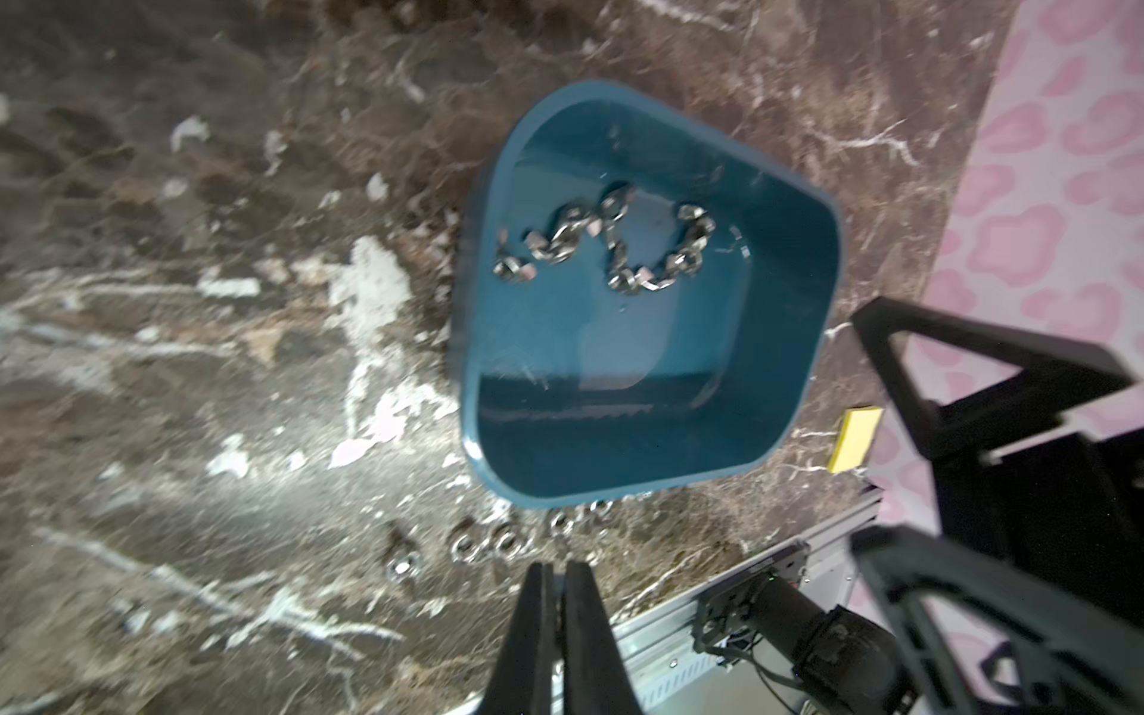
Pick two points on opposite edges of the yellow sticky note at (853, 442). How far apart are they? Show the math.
Physical size ≈ 8.0 cm
Edge pixels: (843, 471), (866, 407)
Apparent size = √((866 - 843)² + (471 - 407)²) = 68 px
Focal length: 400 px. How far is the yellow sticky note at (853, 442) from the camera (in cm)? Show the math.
Distance = focal length · physical size / apparent size = 400 · 8.0 / 68 = 47.1 cm
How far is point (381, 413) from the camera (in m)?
0.20
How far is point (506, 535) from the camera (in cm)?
25.5
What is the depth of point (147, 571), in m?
0.17
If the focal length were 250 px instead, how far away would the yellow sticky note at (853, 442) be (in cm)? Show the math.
Distance = focal length · physical size / apparent size = 250 · 8.0 / 68 = 29.4 cm
